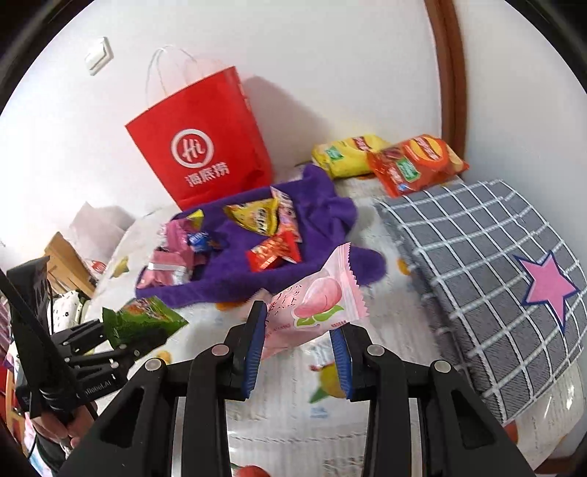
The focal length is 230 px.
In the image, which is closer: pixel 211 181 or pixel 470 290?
pixel 470 290

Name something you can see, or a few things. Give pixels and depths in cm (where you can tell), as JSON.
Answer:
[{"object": "pink peach packet", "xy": [316, 305], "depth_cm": 10.7}, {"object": "wall switch", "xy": [98, 56]}, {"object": "pink star", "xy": [550, 286]}, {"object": "purple towel", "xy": [238, 280], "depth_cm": 26.9}]

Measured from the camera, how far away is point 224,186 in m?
0.439

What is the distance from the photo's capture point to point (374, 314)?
22.9cm

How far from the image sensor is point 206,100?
0.976 ft

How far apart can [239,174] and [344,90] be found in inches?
11.93

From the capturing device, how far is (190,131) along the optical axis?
0.335 meters

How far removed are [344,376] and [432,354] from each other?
0.545 feet

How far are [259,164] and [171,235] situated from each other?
0.214 metres

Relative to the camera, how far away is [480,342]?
0.140 metres

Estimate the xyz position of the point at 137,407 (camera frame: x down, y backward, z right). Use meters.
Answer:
(0.051, -0.045, -0.053)

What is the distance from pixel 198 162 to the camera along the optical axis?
0.387 metres

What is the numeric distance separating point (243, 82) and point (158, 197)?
0.406 m

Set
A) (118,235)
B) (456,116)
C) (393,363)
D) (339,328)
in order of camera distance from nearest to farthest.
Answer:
(393,363) < (339,328) < (456,116) < (118,235)

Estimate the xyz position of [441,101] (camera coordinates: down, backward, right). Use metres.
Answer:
(-0.381, -0.399, 0.369)

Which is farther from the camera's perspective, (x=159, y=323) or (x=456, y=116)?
(x=456, y=116)

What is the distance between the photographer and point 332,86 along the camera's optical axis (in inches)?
15.74

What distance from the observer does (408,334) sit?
7.94 inches
